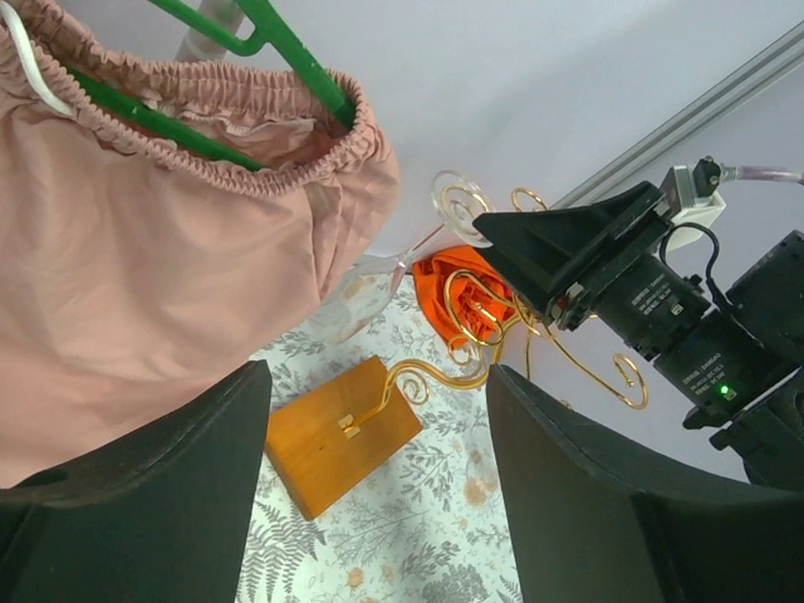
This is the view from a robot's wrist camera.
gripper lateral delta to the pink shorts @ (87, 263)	19cm to the left
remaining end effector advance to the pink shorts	16cm
